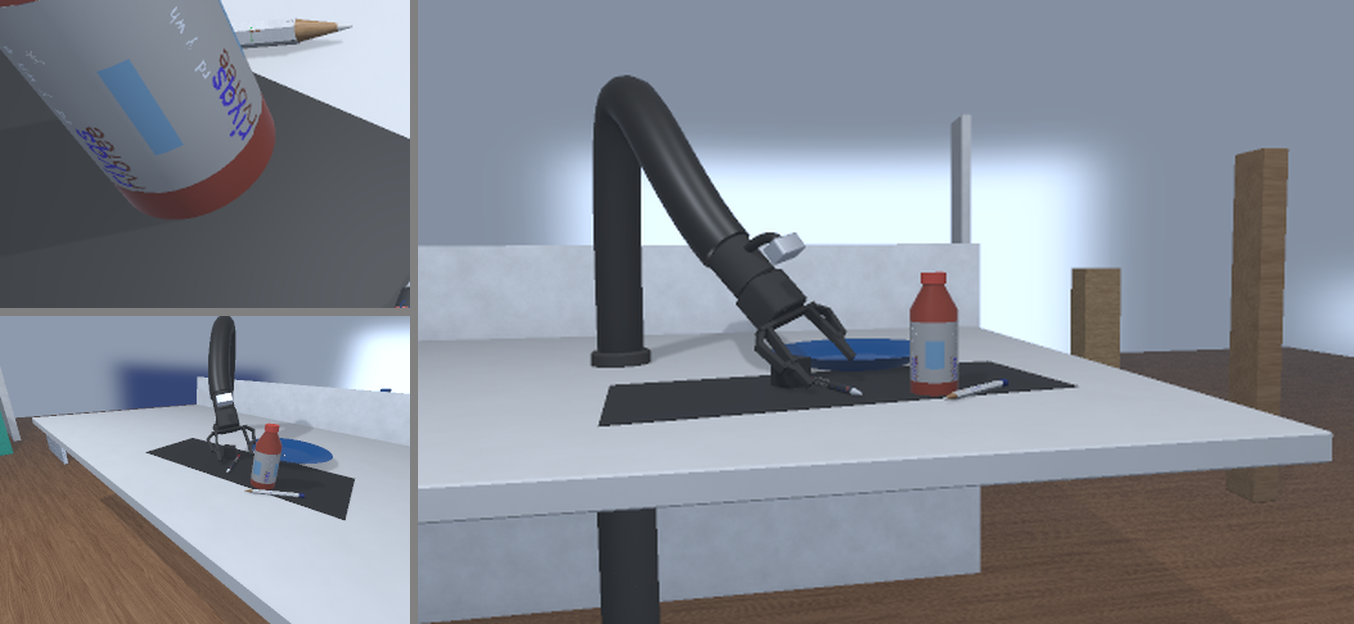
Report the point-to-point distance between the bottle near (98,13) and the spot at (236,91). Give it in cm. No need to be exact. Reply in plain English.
It comes to 5 cm.
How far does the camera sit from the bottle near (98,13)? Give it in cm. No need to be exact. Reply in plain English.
The camera is 16 cm from the bottle near (98,13).
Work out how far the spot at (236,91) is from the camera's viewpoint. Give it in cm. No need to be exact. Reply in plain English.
I'd estimate 20 cm.
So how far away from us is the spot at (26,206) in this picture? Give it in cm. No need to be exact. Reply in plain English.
Around 25 cm.
